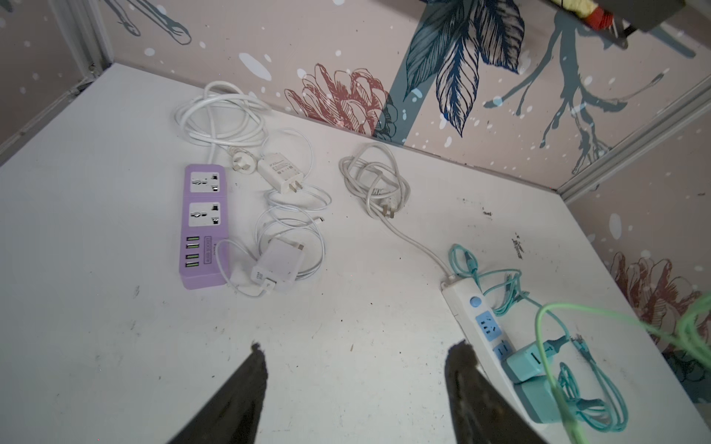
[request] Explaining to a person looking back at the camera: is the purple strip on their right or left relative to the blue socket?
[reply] right
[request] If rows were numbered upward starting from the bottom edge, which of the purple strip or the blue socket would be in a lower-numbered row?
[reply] the blue socket
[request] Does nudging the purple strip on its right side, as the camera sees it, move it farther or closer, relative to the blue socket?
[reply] farther
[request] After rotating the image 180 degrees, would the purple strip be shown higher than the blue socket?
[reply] no
